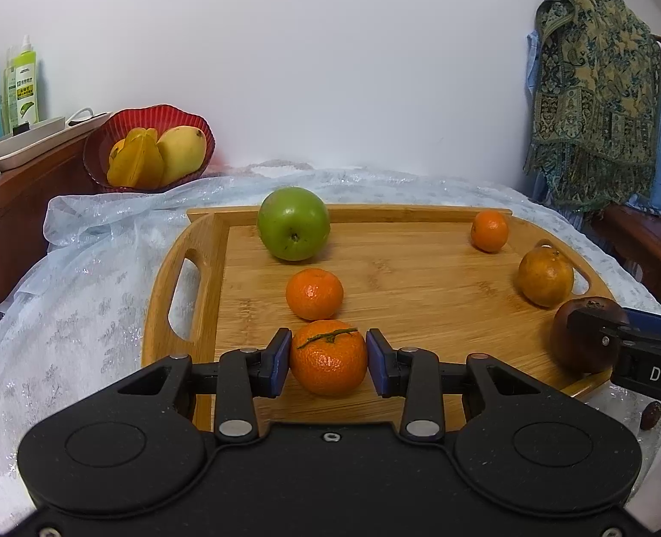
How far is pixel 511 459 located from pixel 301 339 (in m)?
0.105

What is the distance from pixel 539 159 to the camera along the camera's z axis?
0.557 m

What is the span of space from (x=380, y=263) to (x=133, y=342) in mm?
204

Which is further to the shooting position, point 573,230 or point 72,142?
point 573,230

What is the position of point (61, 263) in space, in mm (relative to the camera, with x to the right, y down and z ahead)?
(-278, -2, 243)

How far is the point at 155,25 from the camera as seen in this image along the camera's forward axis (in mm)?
400

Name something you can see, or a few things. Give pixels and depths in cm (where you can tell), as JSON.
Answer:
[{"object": "stemmed mandarin", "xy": [328, 357], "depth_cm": 12.9}, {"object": "small mandarin", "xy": [489, 230], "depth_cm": 28.5}, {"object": "wooden tray", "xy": [418, 279], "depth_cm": 25.7}, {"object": "red bowl", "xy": [148, 118], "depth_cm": 44.9}, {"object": "small dark fruit", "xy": [650, 414]}, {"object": "green apple", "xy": [293, 223], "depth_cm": 23.4}]

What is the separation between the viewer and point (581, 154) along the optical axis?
1.669ft

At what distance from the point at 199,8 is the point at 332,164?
0.424 metres

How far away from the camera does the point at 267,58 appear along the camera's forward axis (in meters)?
0.489

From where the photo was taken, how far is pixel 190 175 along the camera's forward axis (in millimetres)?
410

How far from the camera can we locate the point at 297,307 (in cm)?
19.7

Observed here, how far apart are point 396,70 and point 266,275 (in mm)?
519

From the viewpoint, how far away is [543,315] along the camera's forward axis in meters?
0.227

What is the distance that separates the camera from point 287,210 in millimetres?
233

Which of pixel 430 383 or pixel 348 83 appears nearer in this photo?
pixel 430 383

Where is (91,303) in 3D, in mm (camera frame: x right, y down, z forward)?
(-199, 31, 211)

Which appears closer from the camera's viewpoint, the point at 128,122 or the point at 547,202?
the point at 128,122
